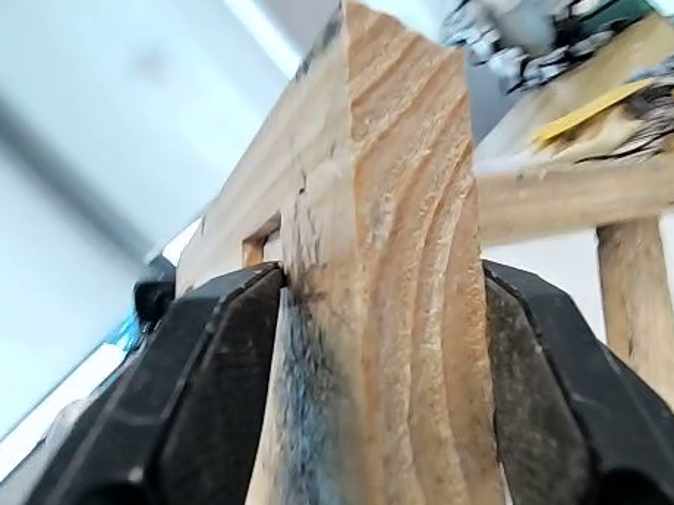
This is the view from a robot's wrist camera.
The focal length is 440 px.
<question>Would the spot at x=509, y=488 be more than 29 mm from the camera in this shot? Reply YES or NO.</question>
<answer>YES</answer>
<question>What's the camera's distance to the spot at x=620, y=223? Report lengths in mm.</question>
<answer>127 mm</answer>
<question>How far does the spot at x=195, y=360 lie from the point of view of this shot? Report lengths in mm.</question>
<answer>63 mm</answer>
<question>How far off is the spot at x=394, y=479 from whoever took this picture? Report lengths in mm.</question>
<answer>70 mm</answer>
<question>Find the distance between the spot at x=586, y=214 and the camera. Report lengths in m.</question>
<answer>0.11 m</answer>
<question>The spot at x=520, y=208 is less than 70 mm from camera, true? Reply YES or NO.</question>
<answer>NO</answer>
